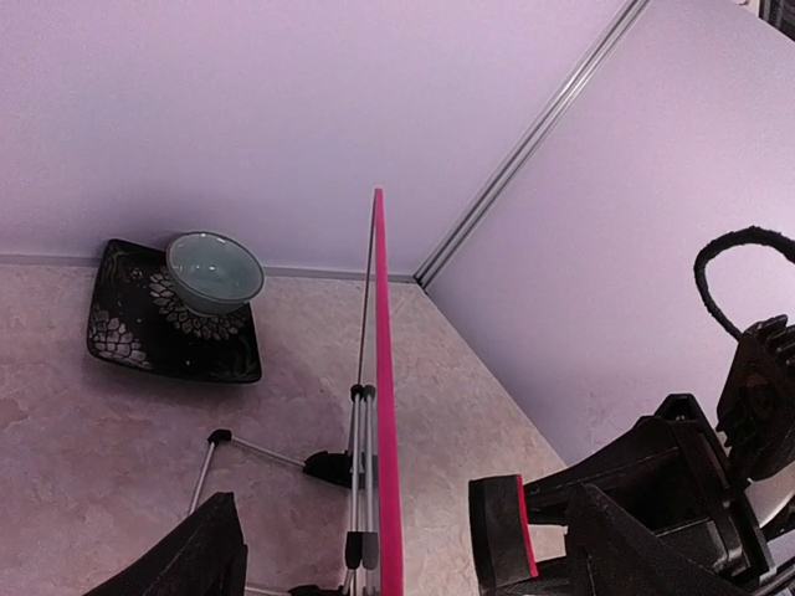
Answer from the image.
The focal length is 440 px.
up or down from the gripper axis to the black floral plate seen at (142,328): down
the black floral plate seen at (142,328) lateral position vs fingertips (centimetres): left: 27.4
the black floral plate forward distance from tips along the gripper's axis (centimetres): 29.8
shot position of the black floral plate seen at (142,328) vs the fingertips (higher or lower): higher
